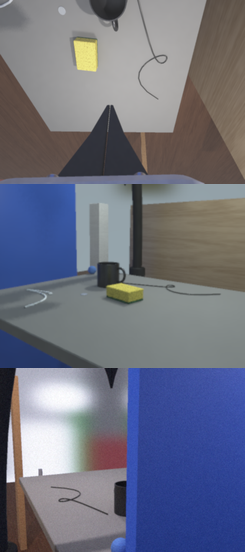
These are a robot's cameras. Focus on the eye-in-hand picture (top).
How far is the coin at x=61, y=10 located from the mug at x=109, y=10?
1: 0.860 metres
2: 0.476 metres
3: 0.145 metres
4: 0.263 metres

3

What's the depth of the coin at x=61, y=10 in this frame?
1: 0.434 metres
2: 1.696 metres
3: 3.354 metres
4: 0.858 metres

1

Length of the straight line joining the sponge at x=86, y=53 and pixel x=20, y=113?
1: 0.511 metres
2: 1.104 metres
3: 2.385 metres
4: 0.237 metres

3

